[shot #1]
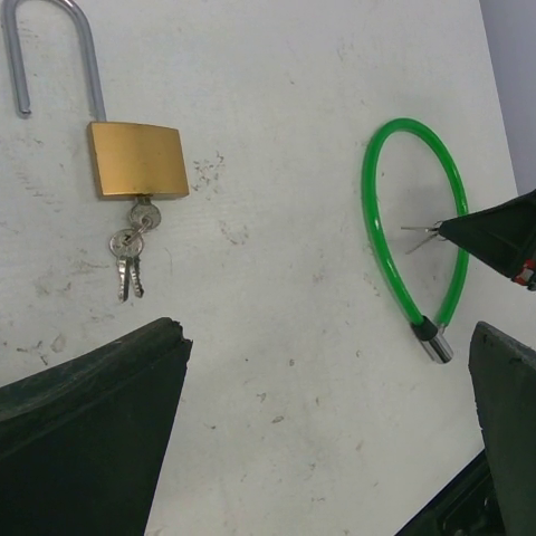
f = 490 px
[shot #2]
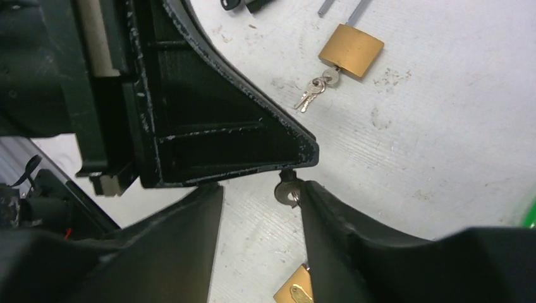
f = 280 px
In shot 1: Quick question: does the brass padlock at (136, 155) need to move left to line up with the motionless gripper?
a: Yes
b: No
b

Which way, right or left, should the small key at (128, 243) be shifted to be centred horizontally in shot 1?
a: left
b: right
b

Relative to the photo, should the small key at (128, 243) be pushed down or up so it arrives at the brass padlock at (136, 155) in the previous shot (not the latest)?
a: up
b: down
a

